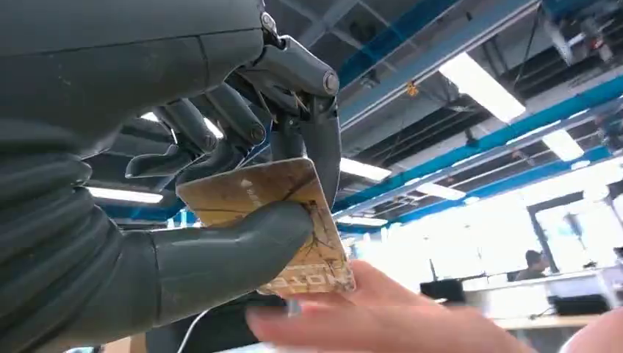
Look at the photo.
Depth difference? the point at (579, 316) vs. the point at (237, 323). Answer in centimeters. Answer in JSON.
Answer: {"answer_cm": 101.0}
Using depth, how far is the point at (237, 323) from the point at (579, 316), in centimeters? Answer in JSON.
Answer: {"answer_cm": 179.4}
